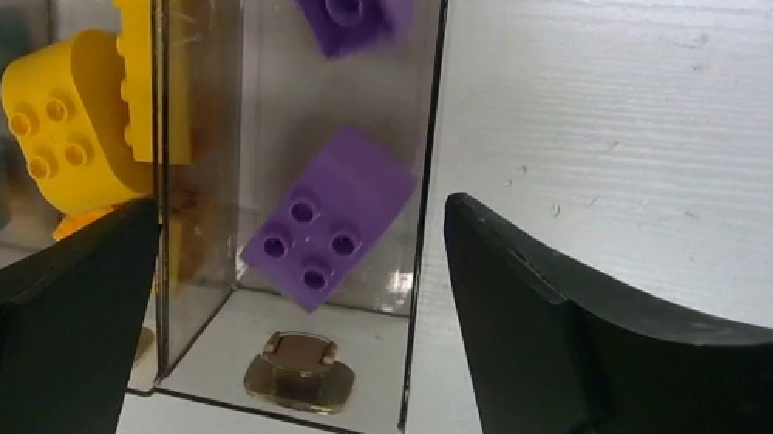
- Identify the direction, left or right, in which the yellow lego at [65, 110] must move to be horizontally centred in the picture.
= right
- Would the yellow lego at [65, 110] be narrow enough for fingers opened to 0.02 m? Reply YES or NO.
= NO.
